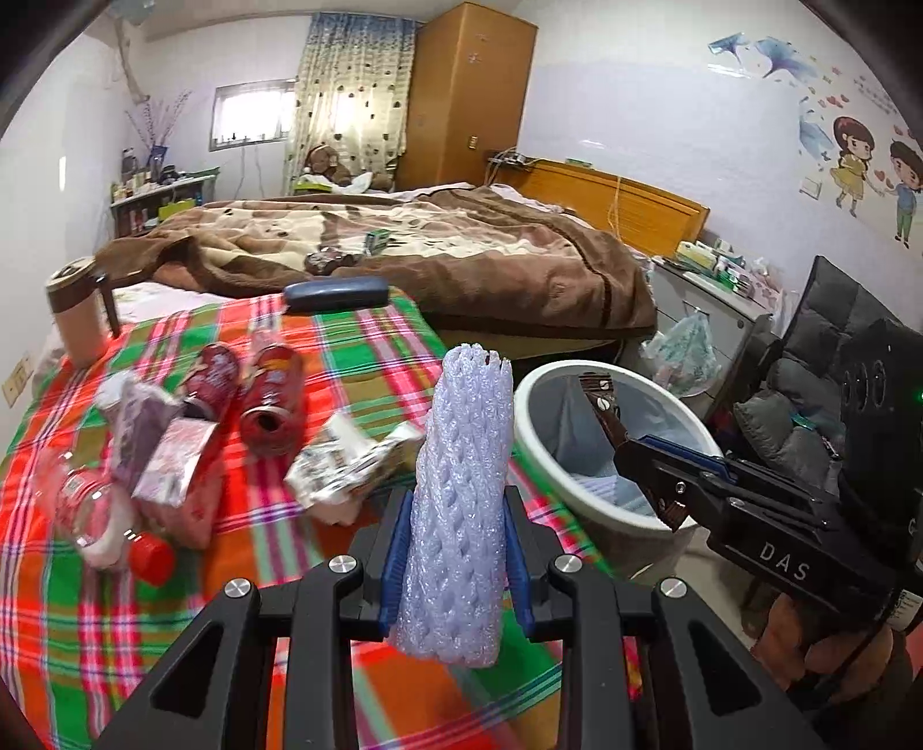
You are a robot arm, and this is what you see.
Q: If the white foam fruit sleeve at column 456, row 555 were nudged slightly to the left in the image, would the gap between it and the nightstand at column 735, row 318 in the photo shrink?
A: No.
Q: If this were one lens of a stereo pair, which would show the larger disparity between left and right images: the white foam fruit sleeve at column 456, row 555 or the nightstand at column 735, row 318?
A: The white foam fruit sleeve.
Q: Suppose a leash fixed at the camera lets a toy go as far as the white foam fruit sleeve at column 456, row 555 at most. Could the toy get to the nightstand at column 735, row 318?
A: No.
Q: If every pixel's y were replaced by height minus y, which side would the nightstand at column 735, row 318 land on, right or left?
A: Right.
